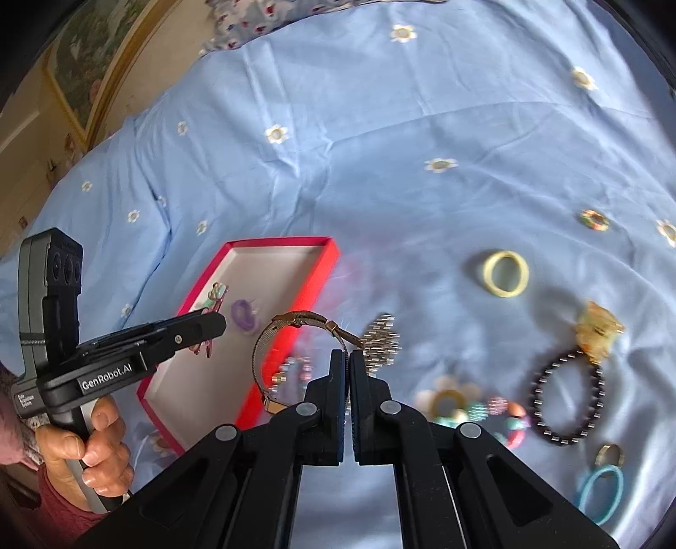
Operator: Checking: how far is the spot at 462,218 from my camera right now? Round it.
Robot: The spot at 462,218 is at a depth of 23 cm.
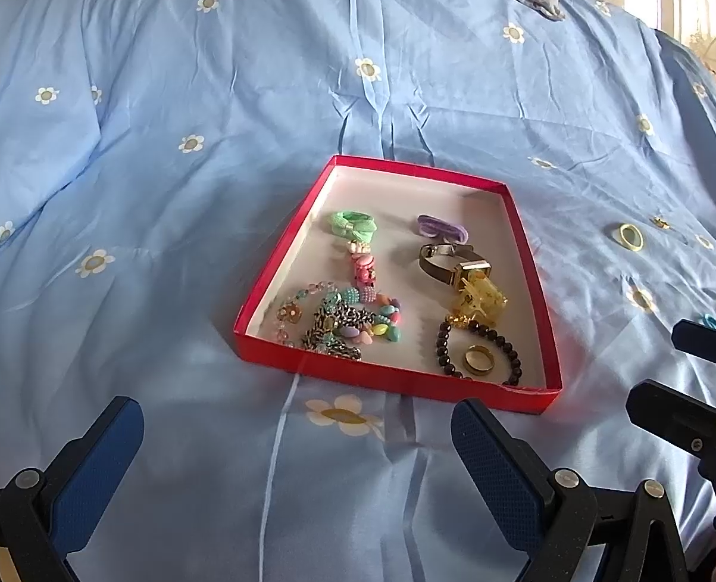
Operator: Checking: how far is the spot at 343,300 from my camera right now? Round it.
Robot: The spot at 343,300 is at a depth of 27 cm.
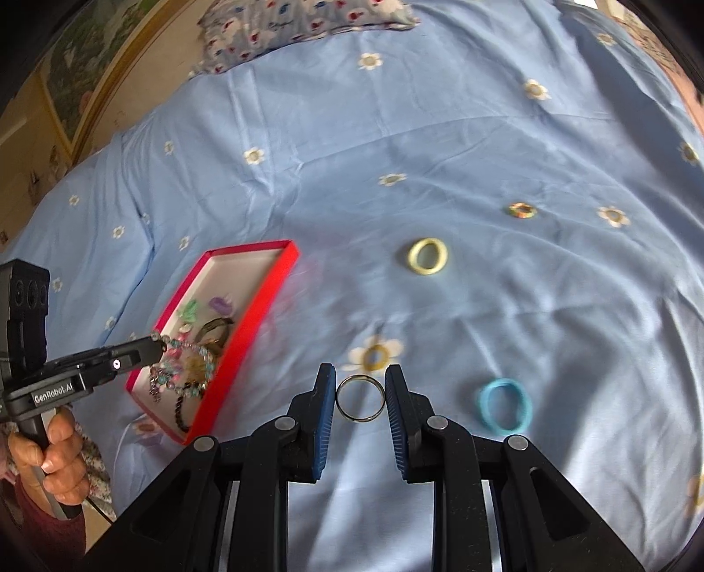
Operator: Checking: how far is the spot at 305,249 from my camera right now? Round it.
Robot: The spot at 305,249 is at a depth of 38 cm.
